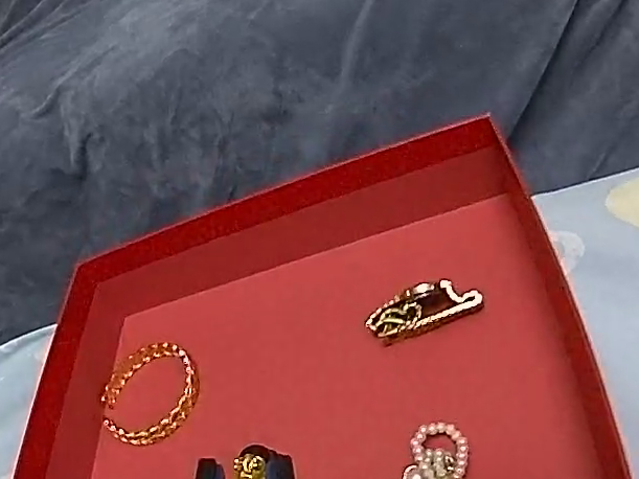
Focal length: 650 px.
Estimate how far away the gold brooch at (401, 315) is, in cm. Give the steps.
Actual size ≈ 4.3 cm
Endpoints: (369, 330), (457, 292)
Size in the image = sqrt((457 - 369)^2 + (330 - 292)^2) = 96 px
Depth = focal length * actual size / size in the image = 650 * 4.3 / 96 = 29.1 cm
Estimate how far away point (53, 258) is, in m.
0.907
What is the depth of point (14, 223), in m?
0.875
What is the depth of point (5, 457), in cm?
35.0
